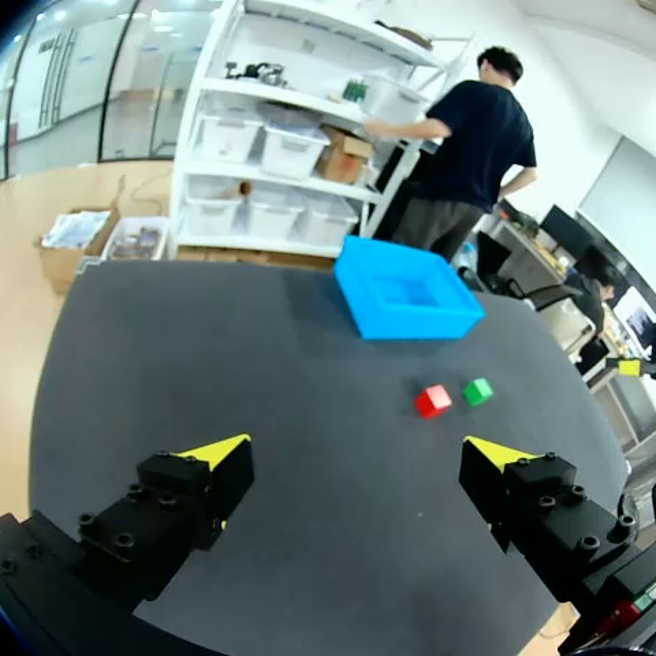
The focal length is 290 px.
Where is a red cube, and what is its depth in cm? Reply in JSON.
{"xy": [433, 399], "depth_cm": 34.6}
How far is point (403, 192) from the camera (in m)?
1.551
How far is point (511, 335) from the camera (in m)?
0.643
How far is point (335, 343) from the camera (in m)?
0.380
